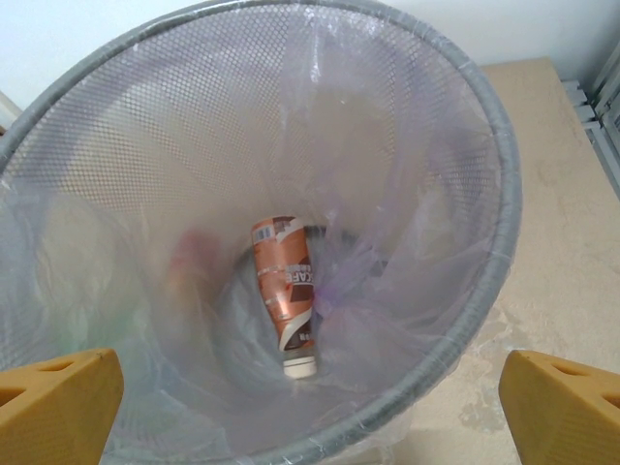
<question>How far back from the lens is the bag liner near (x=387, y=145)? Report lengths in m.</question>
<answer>Approximately 0.27 metres</answer>
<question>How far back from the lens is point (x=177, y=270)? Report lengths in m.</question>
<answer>Approximately 0.34 metres</answer>
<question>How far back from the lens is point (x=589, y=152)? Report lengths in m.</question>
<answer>Approximately 0.47 metres</answer>
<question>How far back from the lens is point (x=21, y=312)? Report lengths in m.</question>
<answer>Approximately 0.18 metres</answer>
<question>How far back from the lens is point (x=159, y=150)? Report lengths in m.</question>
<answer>Approximately 0.28 metres</answer>
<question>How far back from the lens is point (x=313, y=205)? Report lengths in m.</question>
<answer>Approximately 0.38 metres</answer>
